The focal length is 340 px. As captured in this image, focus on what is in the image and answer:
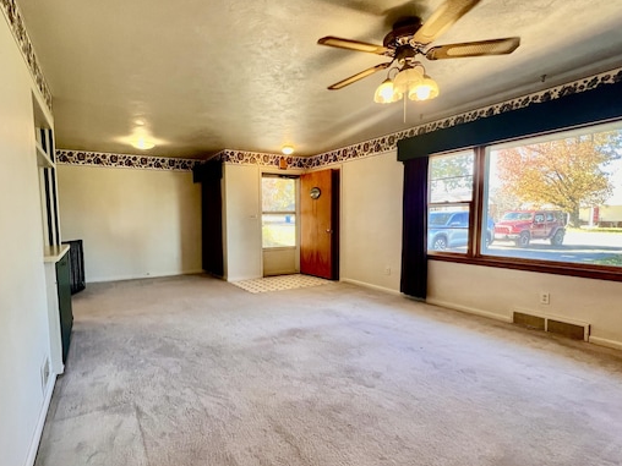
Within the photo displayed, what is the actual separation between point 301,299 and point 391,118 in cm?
262

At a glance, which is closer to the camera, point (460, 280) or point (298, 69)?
point (298, 69)

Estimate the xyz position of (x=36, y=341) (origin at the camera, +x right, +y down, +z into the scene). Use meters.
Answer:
(-1.59, 0.63, 1.78)

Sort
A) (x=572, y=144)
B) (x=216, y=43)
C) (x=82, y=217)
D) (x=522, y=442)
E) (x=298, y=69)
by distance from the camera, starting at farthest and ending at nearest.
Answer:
(x=82, y=217)
(x=572, y=144)
(x=298, y=69)
(x=216, y=43)
(x=522, y=442)

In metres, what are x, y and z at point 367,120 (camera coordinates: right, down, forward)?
(0.69, -1.41, 4.42)

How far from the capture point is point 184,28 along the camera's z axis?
7.25 ft

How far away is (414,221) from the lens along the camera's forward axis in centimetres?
472

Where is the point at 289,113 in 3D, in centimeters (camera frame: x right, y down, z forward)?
(-27, -139, 401)

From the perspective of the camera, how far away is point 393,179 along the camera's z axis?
16.8ft

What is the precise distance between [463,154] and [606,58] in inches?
60.2

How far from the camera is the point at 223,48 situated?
2479 millimetres

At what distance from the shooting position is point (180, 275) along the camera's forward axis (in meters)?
6.46

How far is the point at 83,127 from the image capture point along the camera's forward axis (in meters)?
4.22

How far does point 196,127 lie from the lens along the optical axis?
4.43 meters

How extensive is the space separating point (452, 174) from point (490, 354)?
2.33 metres

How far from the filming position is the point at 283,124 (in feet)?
14.6

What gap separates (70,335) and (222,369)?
1.64 m

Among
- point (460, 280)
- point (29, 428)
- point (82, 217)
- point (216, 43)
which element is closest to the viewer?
point (29, 428)

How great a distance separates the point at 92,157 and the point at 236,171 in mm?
2555

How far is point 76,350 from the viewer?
8.99ft

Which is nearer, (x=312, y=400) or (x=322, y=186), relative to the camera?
(x=312, y=400)

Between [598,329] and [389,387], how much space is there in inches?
89.5

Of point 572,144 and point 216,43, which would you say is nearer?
point 216,43
